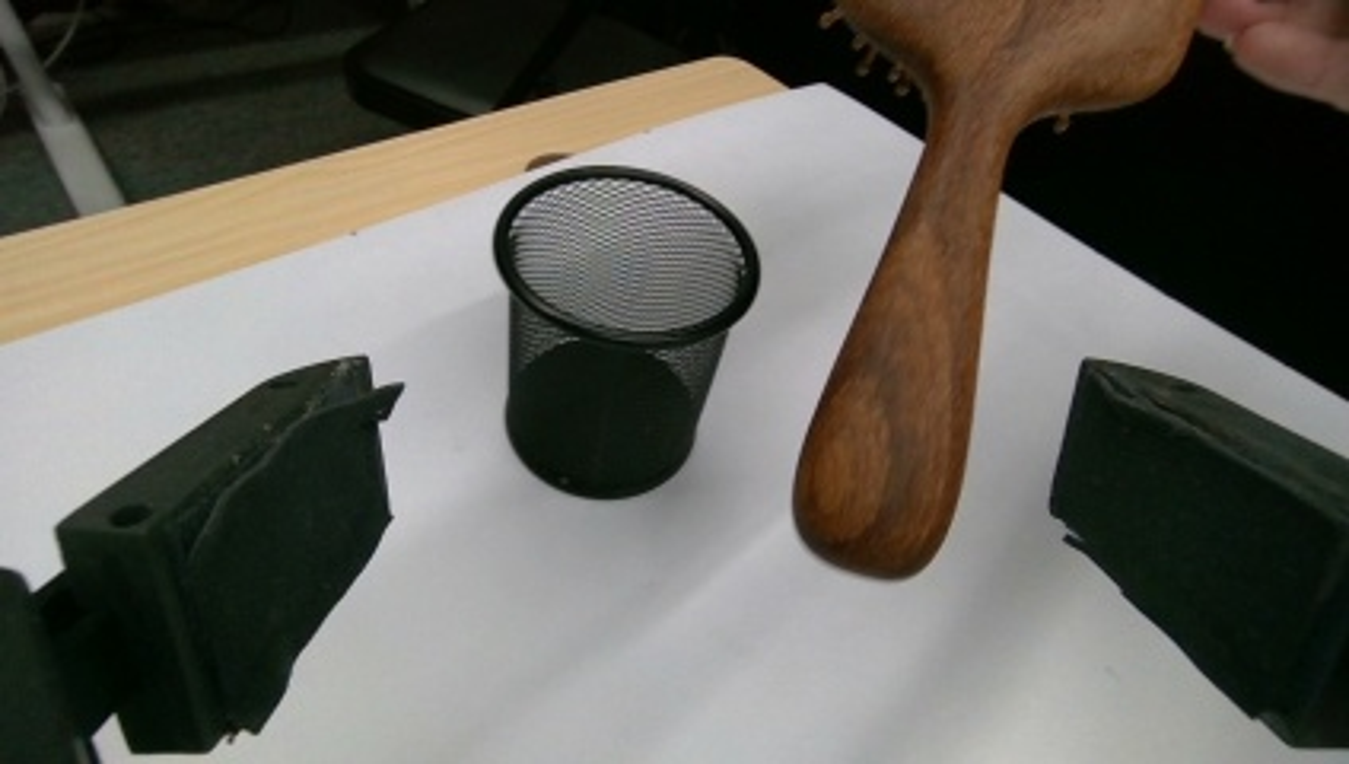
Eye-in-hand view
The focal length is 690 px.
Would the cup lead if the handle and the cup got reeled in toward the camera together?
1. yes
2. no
2

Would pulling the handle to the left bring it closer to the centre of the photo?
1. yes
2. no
1

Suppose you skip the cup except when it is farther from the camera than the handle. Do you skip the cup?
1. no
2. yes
1

